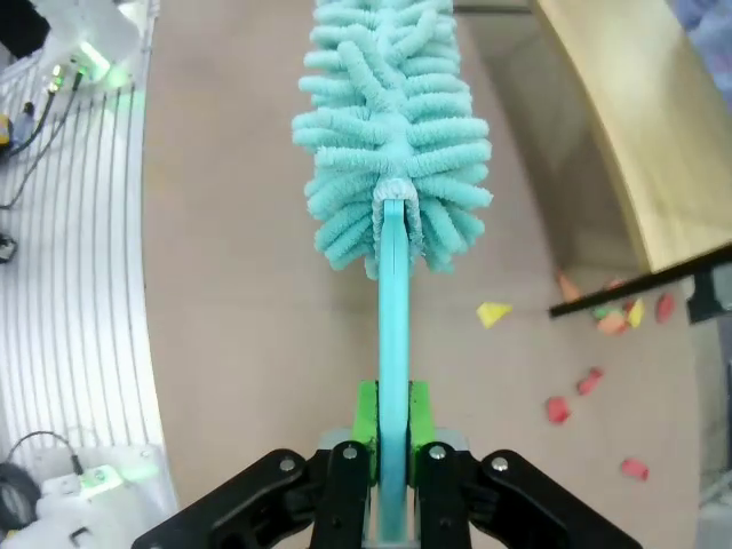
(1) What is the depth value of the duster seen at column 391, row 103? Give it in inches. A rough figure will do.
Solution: Around 5 in
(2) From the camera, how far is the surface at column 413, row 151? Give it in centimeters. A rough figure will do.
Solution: Around 12 cm
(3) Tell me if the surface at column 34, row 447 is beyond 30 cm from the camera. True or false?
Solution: True
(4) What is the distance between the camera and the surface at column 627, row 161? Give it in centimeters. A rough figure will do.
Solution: Around 24 cm
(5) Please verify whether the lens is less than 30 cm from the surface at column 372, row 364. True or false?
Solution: False
